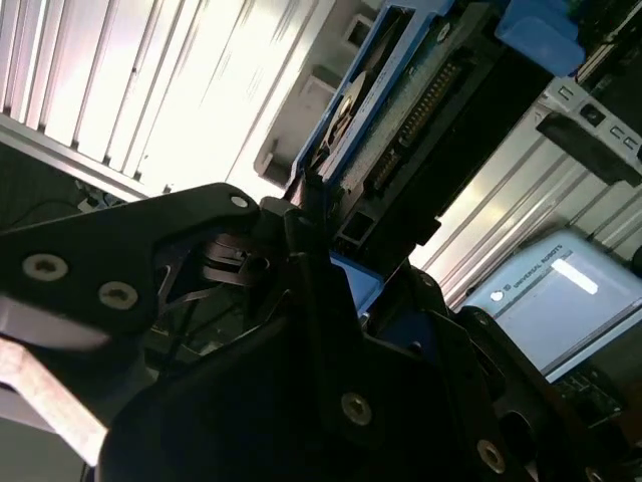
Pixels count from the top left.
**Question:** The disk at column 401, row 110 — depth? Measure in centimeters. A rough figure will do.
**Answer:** 11

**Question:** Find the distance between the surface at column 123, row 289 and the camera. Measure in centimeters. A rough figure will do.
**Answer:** 7

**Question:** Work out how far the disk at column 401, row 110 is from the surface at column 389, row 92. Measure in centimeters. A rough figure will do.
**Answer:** 2

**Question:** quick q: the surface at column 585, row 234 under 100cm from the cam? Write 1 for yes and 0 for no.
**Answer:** 1

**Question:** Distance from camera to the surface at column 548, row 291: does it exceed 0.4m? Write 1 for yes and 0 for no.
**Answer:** 1

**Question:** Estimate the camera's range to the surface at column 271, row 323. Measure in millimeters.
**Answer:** 83

